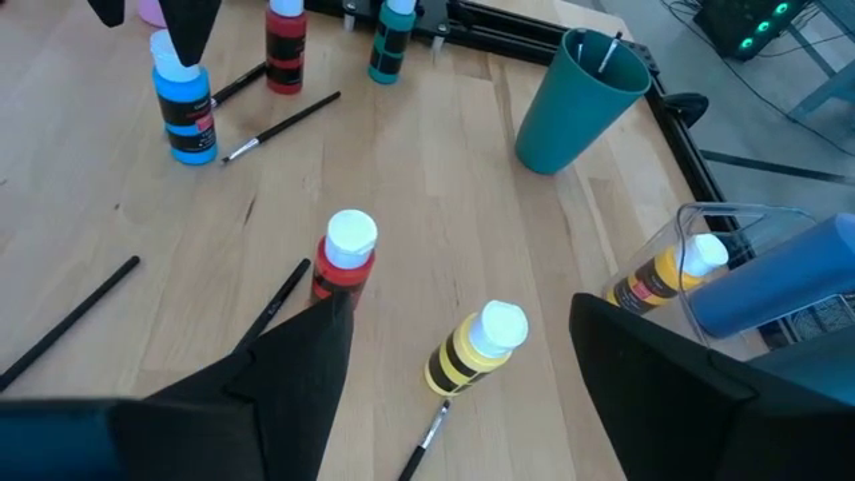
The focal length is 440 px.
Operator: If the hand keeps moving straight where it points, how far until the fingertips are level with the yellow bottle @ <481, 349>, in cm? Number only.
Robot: 10
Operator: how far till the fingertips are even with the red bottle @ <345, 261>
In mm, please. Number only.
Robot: 121
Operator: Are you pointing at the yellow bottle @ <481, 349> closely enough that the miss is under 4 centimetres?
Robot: no
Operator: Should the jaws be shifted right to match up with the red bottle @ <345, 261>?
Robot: no
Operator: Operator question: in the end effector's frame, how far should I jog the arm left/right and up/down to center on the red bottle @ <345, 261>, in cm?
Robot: left by 5; down by 4
